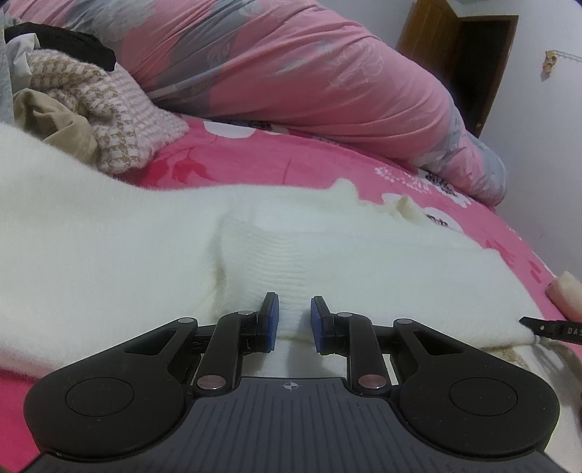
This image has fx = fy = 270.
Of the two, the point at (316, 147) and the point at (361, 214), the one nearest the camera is the point at (361, 214).
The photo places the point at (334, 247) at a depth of 20 cm.
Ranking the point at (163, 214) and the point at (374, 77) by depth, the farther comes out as the point at (374, 77).
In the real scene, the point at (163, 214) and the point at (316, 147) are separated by 39 cm, point to point.
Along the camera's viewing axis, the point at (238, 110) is 48 cm out.
